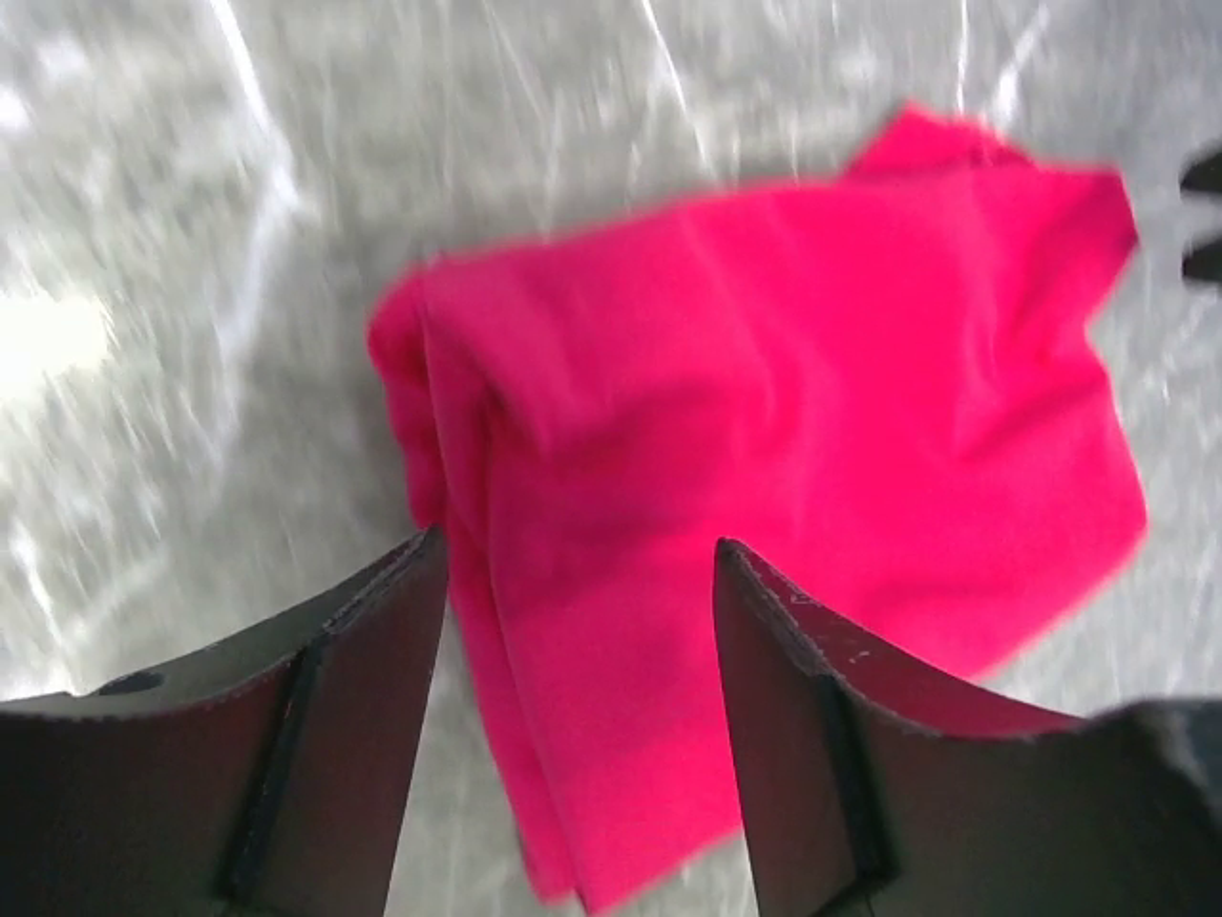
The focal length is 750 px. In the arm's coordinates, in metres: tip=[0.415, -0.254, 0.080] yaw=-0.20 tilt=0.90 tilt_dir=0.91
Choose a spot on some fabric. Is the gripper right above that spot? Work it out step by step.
Fabric: at (846, 377)
Spot straight below the gripper: (518, 525)
Offset right in the image: about 0.104 m
Offset up in the image: about 0.037 m
Image right, in the arm's axes = (cos(yaw), sin(yaw)) = (cos(-0.20), sin(-0.20)) = (0.980, -0.199)
Image up, in the arm's axes = (-sin(yaw), cos(yaw)) = (0.199, 0.980)
Move = offset right * image right + offset up * image up = 0.104 * (0.980, -0.199) + 0.037 * (0.199, 0.980) = (0.109, 0.016) m
New position = tip + move = (0.415, -0.254) + (0.109, 0.016) = (0.524, -0.238) m
Distance to move = sqrt(0.109^2 + 0.016^2) = 0.110 m
Lined up (within 0.02 m)? 0.110 >= 0.02, so no
